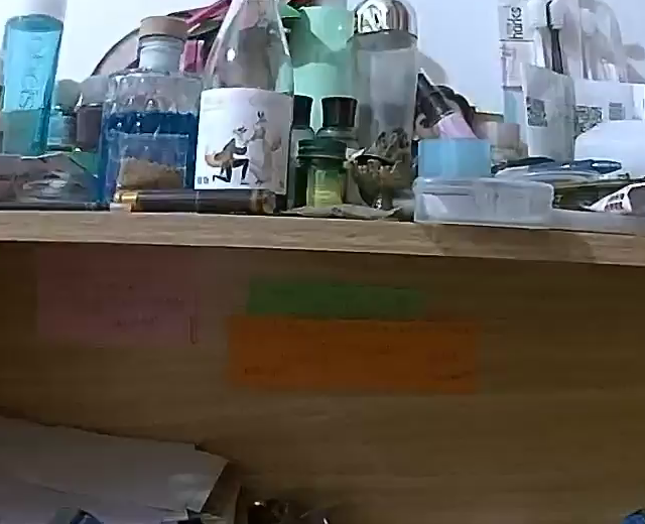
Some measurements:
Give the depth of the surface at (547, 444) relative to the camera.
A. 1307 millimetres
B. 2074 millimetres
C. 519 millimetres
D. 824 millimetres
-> C
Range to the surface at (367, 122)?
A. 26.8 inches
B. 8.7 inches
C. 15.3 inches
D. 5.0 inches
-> C
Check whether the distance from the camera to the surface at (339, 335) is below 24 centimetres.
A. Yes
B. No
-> B
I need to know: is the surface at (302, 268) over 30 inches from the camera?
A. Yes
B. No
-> B
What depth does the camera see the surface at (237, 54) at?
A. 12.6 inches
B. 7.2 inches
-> A
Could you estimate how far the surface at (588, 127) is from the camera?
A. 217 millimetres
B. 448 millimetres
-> B
